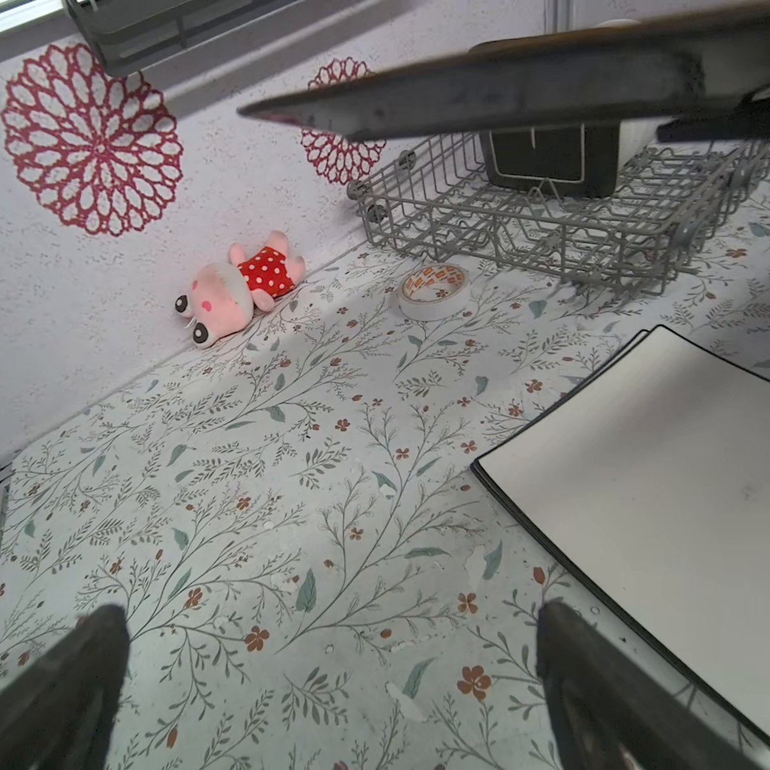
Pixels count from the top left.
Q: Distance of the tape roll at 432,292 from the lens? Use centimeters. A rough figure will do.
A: Close to 57 centimeters.
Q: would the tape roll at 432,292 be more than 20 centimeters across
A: nope
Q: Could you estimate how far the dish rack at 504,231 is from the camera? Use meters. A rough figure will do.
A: I'd estimate 0.60 meters.
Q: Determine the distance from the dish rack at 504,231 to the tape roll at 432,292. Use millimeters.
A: Somewhere around 144 millimeters.
